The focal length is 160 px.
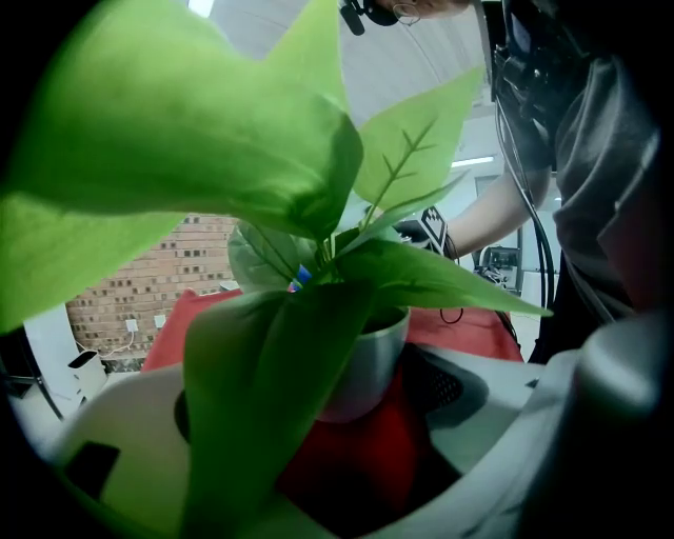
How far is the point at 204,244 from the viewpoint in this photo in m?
1.07

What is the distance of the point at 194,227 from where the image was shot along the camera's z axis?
999 mm

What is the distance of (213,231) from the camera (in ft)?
3.62

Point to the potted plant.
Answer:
(268, 400)

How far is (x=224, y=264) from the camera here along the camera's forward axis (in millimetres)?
1188
